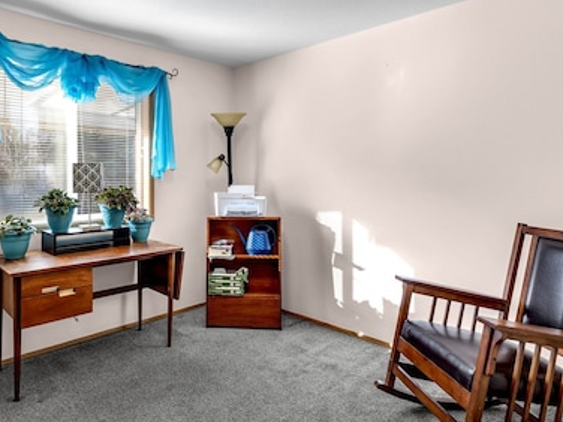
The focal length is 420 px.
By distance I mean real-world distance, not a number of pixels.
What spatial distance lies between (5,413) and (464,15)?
3.45 metres

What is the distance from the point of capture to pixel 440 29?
2790 mm

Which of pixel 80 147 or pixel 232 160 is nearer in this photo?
pixel 80 147

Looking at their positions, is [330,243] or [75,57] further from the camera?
[330,243]

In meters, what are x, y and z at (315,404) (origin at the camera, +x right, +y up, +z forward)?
(0.16, -1.02, 2.36)

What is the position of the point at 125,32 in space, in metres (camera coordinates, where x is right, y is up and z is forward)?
(-1.18, 1.34, 2.96)

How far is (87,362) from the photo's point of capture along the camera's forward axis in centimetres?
270

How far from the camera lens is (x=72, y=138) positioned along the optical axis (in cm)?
293

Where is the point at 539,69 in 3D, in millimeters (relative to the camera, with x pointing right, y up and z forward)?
(1395, 786, 2460)

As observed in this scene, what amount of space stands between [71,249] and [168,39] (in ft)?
5.72

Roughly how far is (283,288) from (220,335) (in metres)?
0.82

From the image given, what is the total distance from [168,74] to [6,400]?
2602 mm

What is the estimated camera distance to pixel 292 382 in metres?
2.59

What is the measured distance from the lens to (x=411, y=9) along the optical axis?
9.13ft

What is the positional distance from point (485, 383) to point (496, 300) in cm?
59

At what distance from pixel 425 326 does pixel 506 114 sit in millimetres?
1325

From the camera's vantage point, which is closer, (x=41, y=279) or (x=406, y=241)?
(x=41, y=279)

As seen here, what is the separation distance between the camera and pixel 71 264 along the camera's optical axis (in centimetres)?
239

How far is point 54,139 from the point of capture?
2.83m

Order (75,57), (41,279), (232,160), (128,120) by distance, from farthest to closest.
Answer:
(232,160)
(128,120)
(75,57)
(41,279)

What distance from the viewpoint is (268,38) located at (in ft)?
10.5

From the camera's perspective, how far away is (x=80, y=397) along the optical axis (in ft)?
7.52

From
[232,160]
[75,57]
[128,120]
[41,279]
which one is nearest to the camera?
[41,279]
